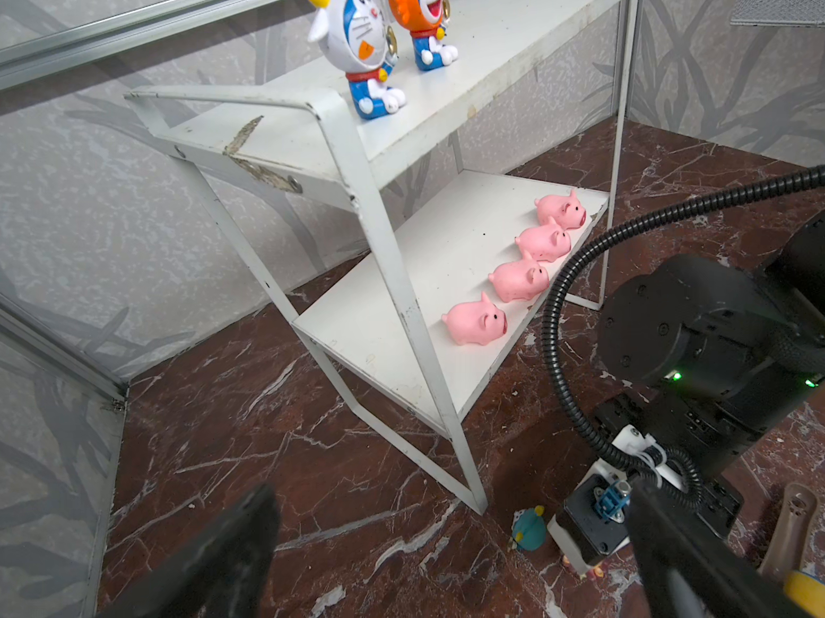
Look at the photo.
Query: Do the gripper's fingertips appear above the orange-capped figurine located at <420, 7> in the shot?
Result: no
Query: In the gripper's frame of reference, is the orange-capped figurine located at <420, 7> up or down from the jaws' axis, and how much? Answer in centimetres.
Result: 12.8 centimetres up
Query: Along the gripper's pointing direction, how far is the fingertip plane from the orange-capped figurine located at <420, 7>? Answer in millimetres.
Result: 154 millimetres
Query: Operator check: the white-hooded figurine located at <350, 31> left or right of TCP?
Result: left
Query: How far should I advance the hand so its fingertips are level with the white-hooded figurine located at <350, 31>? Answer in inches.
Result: 4.1 inches
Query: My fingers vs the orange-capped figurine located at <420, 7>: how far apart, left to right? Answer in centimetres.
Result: 1.3 centimetres left
